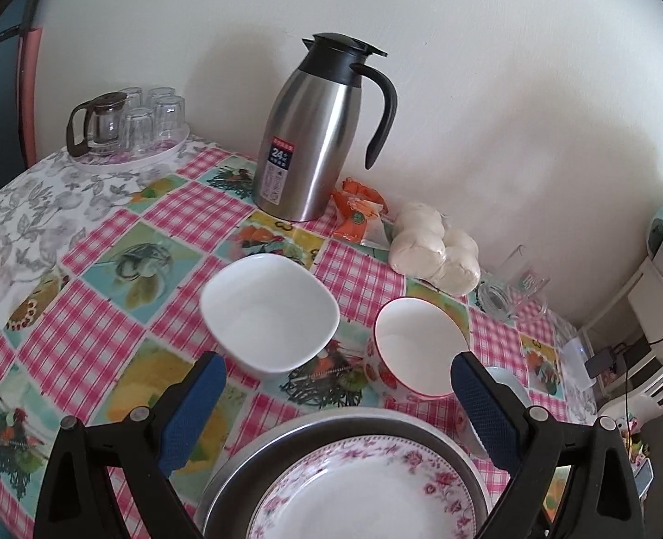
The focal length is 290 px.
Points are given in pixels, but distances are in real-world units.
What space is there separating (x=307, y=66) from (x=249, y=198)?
0.224 metres

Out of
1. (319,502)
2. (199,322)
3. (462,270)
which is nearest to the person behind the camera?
(319,502)

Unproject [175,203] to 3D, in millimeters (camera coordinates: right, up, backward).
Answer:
(-224, 95, -359)

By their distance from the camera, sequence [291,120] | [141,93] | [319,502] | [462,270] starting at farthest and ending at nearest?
[141,93]
[462,270]
[291,120]
[319,502]

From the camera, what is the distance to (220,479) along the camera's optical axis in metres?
0.127

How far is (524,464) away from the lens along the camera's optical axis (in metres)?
0.045

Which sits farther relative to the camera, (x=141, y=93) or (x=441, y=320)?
(x=141, y=93)

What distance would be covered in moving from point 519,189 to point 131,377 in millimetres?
642

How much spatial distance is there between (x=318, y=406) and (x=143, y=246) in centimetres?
27.5

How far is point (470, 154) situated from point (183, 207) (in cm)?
47.9

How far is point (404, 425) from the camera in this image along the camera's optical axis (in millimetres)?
194

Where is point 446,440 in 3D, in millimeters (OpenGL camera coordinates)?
(95, -142, -192)

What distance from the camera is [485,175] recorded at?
0.452 metres

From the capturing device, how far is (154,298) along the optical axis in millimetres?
258

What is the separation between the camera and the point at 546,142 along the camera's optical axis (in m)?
0.369

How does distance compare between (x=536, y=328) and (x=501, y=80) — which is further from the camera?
(x=536, y=328)

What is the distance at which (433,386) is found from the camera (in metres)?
0.256

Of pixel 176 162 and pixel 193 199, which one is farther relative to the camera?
pixel 176 162

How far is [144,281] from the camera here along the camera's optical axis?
26.7cm

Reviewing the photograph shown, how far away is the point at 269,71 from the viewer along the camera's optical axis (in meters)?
0.431

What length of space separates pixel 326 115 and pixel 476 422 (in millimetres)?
351

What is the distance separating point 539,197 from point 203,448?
63.8cm

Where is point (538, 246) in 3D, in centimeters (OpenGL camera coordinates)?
(44.4, 5.1, -49.2)
